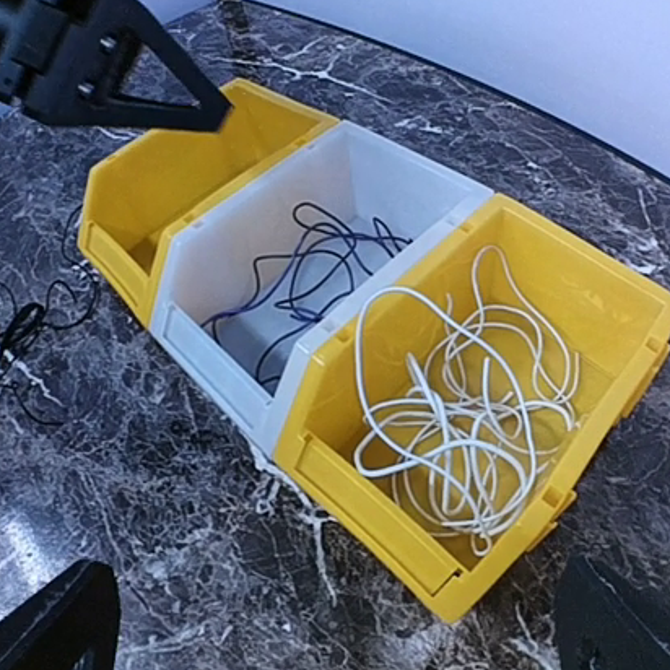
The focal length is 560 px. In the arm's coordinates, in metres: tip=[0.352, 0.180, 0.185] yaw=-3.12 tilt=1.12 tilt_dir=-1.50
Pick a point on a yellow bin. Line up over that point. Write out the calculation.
Yellow bin: at (160, 182)
Going straight down, the gripper lands at: (376, 653)
Offset right in the picture ≈ -0.149 m
Offset up in the picture ≈ 0.317 m
Picture right, in the arm's axes = (cos(yaw), sin(yaw)) = (cos(-3.12), sin(-3.12)) = (-1.000, -0.022)
Picture up, in the arm's axes = (-sin(yaw), cos(yaw)) = (0.022, -1.000)
Move = offset right · picture right + offset up · picture up = -0.149 · (-1.000, -0.022) + 0.317 · (0.022, -1.000) = (0.156, -0.314) m
Target = tip + move = (0.352, 0.180) + (0.156, -0.314) = (0.508, -0.134) m
Length of the move = √(0.156² + (-0.314)²) = 0.351 m
Lined up before the move (within 0.02 m)? 0.351 ≥ 0.02, so no
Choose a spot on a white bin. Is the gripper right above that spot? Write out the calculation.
White bin: at (352, 171)
Going straight down, the gripper lands at: (376, 653)
Offset right in the picture ≈ -0.001 m
Offset up in the picture ≈ 0.288 m
Picture right, in the arm's axes = (cos(yaw), sin(yaw)) = (cos(-3.12), sin(-3.12)) = (-1.000, -0.022)
Picture up, in the arm's axes = (-sin(yaw), cos(yaw)) = (0.022, -1.000)
Move = offset right · picture right + offset up · picture up = -0.001 · (-1.000, -0.022) + 0.288 · (0.022, -1.000) = (0.007, -0.288) m
Target = tip + move = (0.352, 0.180) + (0.007, -0.288) = (0.359, -0.108) m
Length of the move = √(0.007² + (-0.288)²) = 0.288 m
Lined up (within 0.02 m)? 0.288 ≥ 0.02, so no
